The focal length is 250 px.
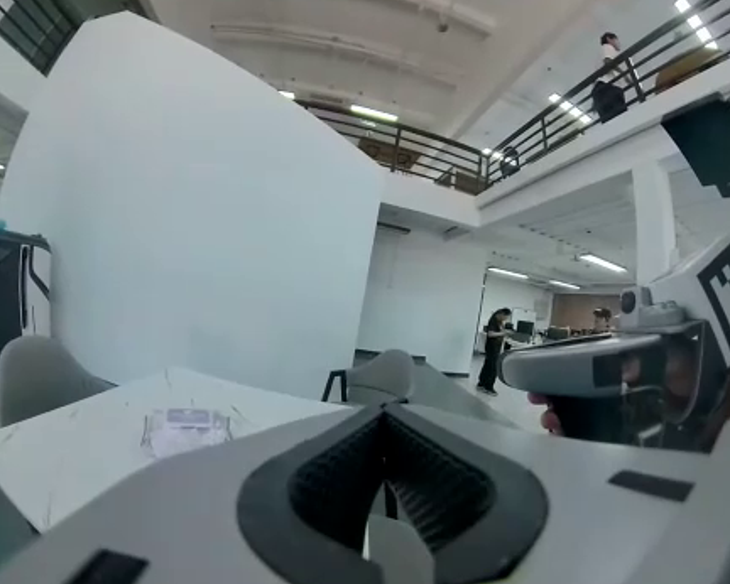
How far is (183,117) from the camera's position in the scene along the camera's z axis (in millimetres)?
1374

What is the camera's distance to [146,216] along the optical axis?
1.357 meters

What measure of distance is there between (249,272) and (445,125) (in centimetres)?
563.8

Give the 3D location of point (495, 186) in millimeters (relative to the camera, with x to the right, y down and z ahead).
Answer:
(1725, -1383, 2950)

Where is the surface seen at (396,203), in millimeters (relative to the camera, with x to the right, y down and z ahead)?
(400, -1142, 3131)

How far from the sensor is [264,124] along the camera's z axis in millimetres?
1502

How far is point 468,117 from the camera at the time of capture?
408.4 centimetres

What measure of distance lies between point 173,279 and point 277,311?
71.3 centimetres

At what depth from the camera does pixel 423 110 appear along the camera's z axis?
486.7 centimetres

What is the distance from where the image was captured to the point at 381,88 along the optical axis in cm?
445.4

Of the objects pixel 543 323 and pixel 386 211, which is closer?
pixel 386 211

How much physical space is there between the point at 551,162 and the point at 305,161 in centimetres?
234.1

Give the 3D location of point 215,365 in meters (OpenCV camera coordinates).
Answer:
(-0.939, 0.471, 1.460)

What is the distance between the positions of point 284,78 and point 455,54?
361.7 cm

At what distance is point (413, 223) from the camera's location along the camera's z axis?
12.594ft

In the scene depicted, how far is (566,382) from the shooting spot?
127 millimetres

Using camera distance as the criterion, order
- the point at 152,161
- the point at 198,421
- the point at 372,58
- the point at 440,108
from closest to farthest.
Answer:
the point at 198,421 < the point at 152,161 < the point at 372,58 < the point at 440,108

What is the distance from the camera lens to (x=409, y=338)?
4.076 meters

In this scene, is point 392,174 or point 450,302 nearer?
point 392,174

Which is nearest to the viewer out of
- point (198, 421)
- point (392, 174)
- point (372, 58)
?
point (198, 421)

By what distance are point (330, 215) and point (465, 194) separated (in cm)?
251.8

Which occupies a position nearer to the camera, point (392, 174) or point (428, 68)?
point (392, 174)

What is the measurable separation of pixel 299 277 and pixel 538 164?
2642 mm
